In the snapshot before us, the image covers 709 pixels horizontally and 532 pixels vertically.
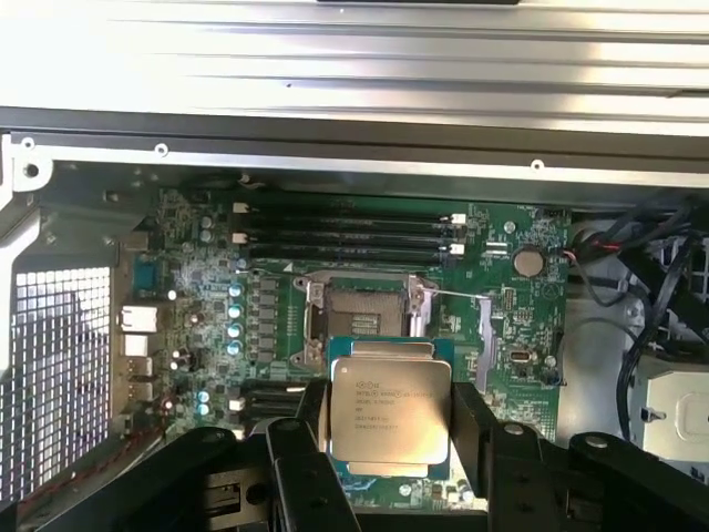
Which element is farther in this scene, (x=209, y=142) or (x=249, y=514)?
(x=209, y=142)

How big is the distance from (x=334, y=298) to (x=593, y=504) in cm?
23.1

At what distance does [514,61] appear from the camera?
12.58 inches

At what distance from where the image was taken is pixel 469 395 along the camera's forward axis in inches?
5.30

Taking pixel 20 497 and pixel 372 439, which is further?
pixel 20 497

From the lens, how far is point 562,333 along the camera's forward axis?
31.0 centimetres

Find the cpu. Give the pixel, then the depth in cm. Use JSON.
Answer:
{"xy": [390, 411], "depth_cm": 14.2}

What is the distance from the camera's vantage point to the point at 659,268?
29.6 centimetres

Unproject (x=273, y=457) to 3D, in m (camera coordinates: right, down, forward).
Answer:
(-0.017, 0.039, 0.092)

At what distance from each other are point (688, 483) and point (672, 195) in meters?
0.208

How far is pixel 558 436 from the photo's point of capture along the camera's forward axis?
323 millimetres

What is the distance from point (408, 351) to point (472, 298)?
0.575 ft

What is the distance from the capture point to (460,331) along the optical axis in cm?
31.4

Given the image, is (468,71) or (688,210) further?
(468,71)

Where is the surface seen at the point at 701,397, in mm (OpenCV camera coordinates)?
(186, 68, 231)

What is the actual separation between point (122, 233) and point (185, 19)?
18.2 cm

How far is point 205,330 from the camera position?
317 mm

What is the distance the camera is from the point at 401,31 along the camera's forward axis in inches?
12.63
